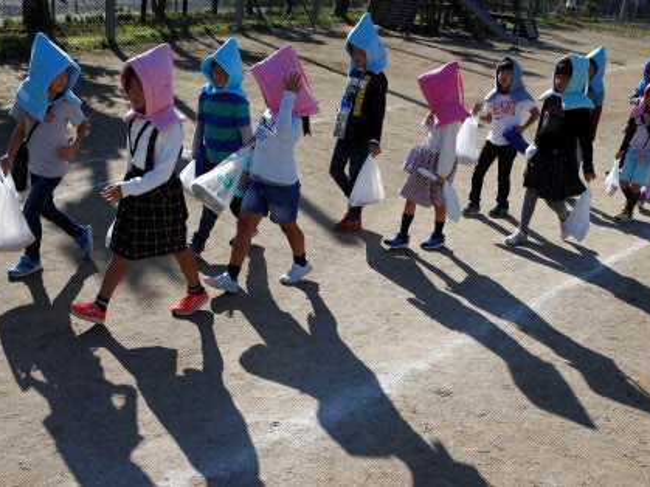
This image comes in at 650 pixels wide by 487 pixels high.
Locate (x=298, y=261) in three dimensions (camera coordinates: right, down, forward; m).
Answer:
(-0.21, 0.14, 5.86)

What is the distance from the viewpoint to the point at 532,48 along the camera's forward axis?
82.0 feet

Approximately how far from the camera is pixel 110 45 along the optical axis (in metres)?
15.5

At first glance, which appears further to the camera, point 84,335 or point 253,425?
point 84,335

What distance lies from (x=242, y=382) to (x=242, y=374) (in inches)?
3.5

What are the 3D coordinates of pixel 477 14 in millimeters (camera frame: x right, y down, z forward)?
(5381, -8106, 25217)

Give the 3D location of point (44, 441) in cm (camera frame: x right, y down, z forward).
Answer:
(-146, 103, 389)

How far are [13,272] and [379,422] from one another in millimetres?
3163

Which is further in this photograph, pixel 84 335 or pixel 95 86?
pixel 95 86

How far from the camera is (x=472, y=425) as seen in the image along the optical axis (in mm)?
4210

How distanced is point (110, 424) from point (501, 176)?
5296mm

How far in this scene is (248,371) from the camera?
15.3ft

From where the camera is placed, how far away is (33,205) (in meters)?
5.62

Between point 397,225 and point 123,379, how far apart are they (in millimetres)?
3724

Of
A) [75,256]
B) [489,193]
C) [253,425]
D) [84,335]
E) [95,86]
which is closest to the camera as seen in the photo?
[253,425]

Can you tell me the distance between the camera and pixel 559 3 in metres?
41.3

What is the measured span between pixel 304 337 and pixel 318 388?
66cm

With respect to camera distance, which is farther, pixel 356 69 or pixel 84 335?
pixel 356 69

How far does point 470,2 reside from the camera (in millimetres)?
25404

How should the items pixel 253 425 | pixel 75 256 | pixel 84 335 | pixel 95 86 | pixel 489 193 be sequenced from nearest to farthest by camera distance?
pixel 253 425, pixel 84 335, pixel 75 256, pixel 489 193, pixel 95 86

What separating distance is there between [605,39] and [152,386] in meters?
32.2

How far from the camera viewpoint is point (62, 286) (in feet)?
18.5

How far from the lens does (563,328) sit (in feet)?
18.1
